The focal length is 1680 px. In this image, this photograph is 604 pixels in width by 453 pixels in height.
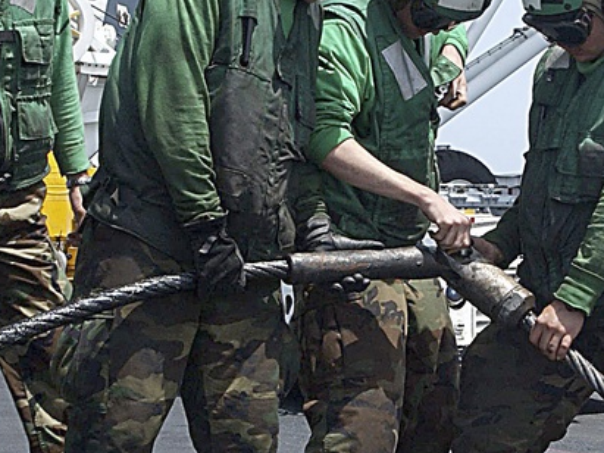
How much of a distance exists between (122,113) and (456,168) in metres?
24.2

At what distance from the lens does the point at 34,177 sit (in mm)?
5286

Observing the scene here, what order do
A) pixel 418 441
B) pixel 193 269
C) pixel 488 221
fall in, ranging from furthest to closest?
1. pixel 488 221
2. pixel 418 441
3. pixel 193 269

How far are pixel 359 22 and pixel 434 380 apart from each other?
3.68ft

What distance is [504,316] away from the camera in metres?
4.75

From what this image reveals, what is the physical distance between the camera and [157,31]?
435cm

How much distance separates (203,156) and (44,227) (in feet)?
3.87

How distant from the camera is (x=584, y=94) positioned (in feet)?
16.2

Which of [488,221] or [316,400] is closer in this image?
[316,400]

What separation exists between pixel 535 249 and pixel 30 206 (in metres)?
1.58

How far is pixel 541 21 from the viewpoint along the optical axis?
4.84 meters

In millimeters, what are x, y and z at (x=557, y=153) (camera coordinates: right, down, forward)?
(755, -214, 4961)

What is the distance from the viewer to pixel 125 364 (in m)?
4.43

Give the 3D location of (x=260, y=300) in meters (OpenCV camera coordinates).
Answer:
(-0.11, 0.20, 4.61)

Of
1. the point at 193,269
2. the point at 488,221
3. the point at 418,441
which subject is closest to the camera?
the point at 193,269

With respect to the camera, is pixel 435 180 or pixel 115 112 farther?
pixel 435 180

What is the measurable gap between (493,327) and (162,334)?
109 centimetres

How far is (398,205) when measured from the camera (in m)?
5.13

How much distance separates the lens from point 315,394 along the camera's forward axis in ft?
16.4

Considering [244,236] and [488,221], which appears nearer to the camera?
[244,236]

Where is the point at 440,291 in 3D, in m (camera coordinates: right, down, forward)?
(0.43, 0.20, 5.24)

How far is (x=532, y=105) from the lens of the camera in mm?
5136

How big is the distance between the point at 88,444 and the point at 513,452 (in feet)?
4.34
